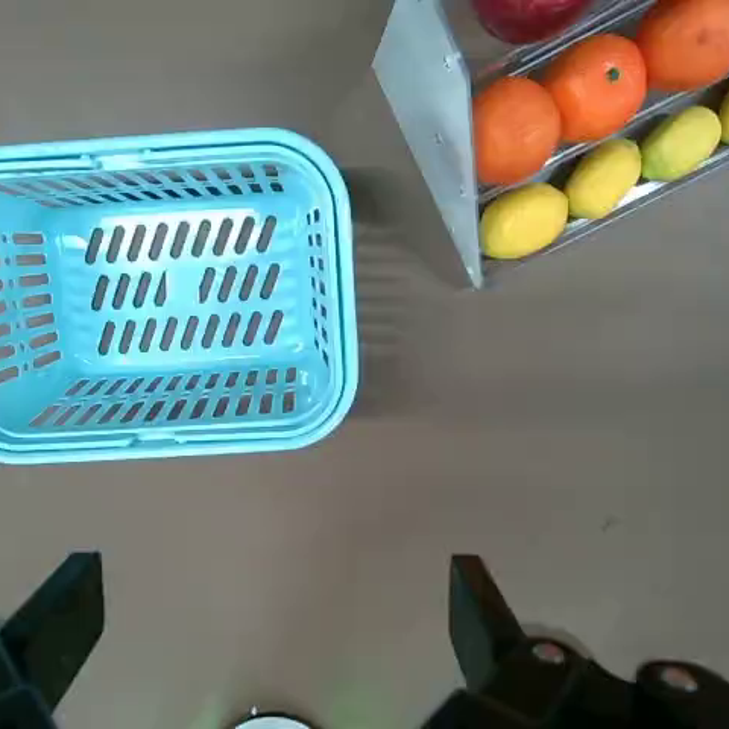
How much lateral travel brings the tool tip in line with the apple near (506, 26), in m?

0.118 m right.

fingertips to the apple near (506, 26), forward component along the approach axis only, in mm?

Approx. 215 mm.

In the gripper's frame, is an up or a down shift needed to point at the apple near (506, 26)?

Up.

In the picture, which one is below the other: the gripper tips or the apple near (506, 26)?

The gripper tips.

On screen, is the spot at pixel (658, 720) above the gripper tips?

No.

